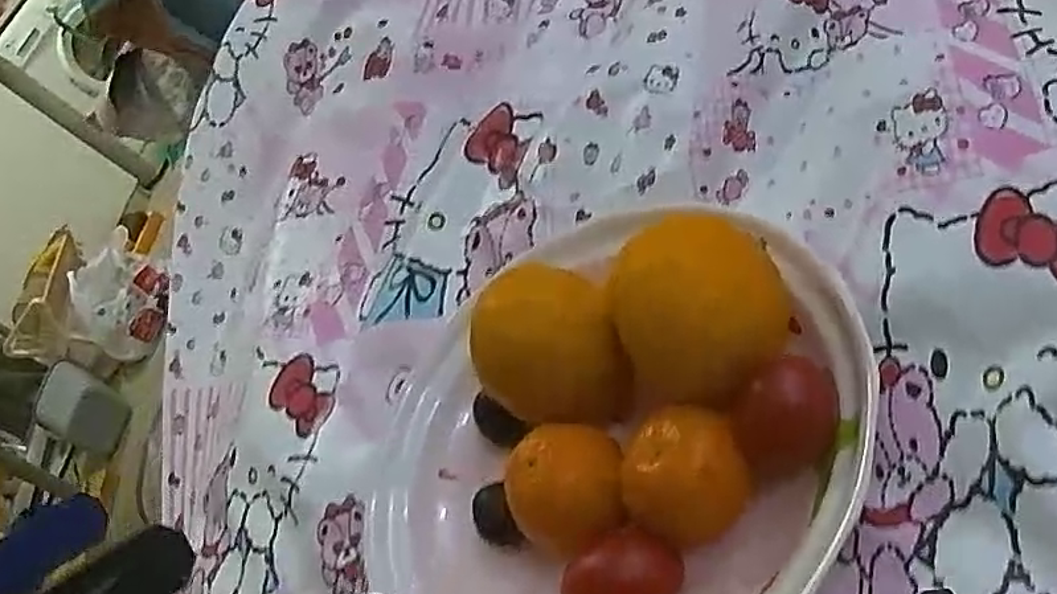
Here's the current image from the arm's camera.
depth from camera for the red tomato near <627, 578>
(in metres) 0.243 metres
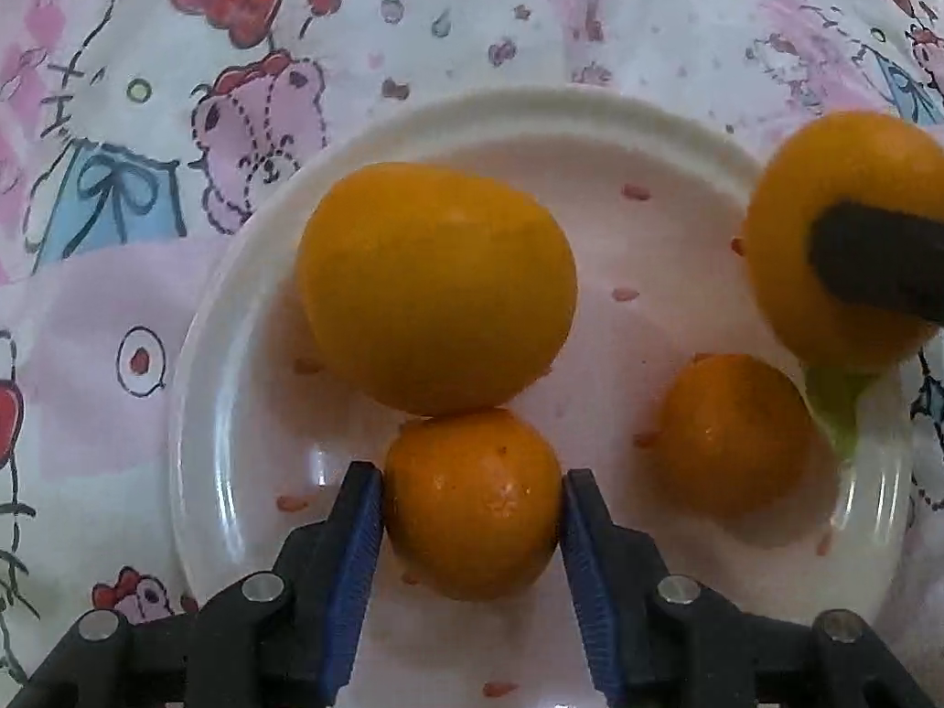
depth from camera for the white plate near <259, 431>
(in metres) 0.129 metres
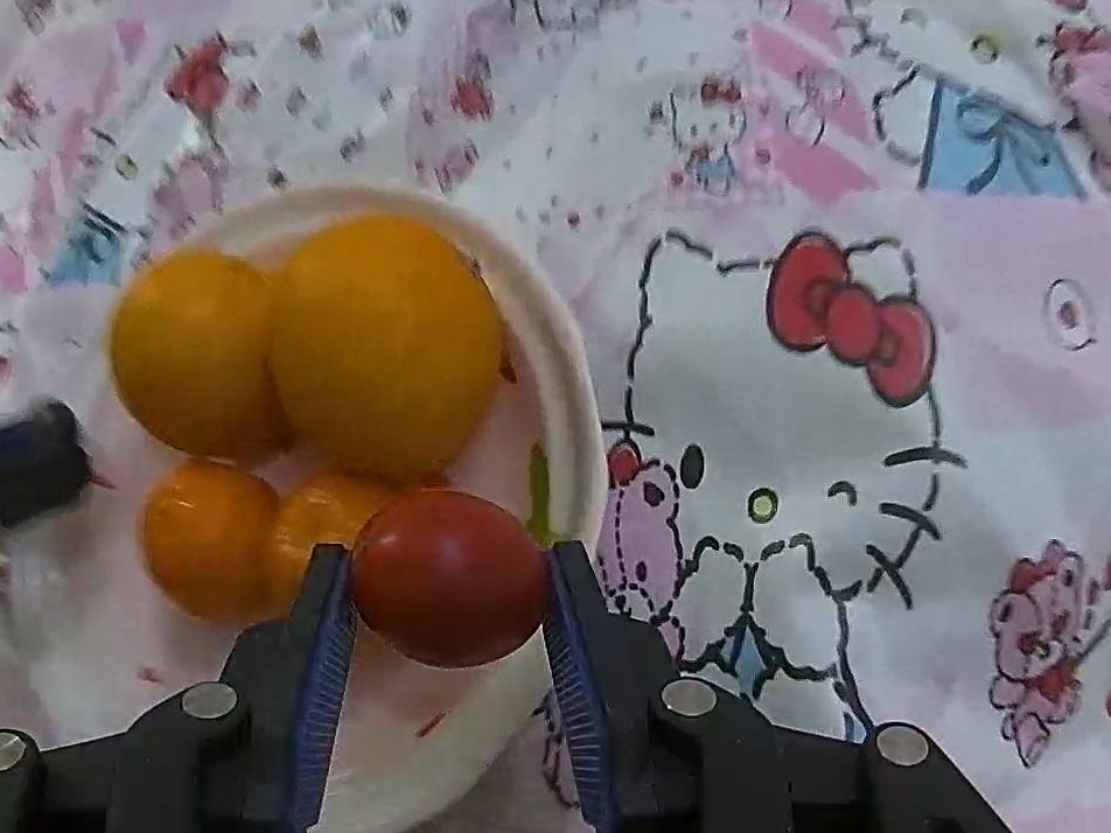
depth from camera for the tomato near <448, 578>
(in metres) 0.103 metres
